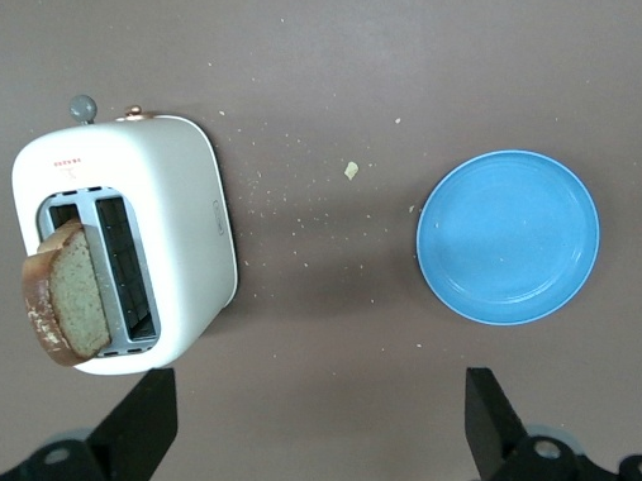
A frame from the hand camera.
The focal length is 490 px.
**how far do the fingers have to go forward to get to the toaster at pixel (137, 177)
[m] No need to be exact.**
Around 0.24 metres to go.

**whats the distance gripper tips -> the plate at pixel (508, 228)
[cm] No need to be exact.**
Distance is 43 centimetres.

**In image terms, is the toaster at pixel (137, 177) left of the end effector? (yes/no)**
yes

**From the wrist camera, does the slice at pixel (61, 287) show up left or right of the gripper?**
Left, I think.

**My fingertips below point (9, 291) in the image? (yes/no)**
Yes.

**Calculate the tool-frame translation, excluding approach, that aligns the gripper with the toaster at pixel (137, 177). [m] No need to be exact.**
You'd move 0.17 metres to the left and 0.05 metres up.

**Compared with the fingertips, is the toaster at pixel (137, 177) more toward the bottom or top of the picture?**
The toaster at pixel (137, 177) is nearer the top of the picture than the fingertips.

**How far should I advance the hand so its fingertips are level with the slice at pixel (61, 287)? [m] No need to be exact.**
The slice at pixel (61, 287) is 0.21 metres ahead.

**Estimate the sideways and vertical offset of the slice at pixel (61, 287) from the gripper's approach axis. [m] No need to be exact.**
In gripper coordinates, pointing the fingers straight at the slice at pixel (61, 287) calls for a shift of 0.21 metres to the left and 0.03 metres down.

